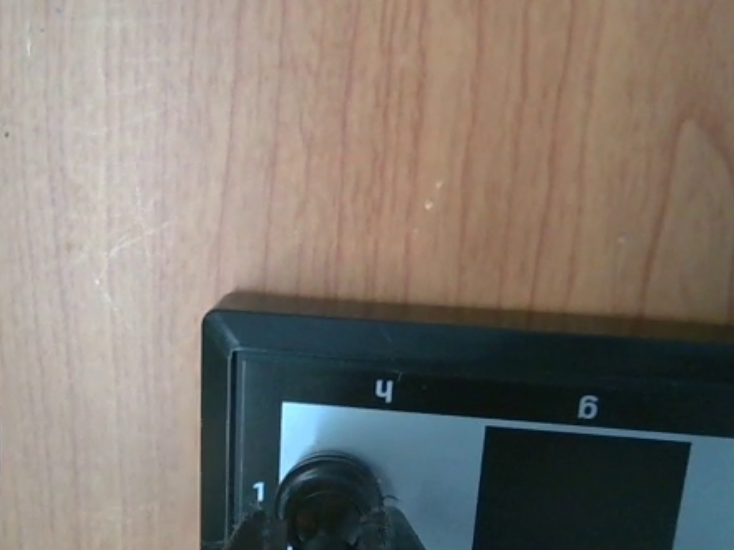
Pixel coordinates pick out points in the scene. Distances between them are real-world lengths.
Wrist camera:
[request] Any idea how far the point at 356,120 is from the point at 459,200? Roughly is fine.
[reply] ~0.02 m
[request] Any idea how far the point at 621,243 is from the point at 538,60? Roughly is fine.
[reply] ~0.03 m
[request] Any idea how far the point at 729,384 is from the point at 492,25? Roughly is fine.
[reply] ~0.07 m
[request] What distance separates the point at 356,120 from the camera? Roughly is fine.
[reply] ~0.11 m
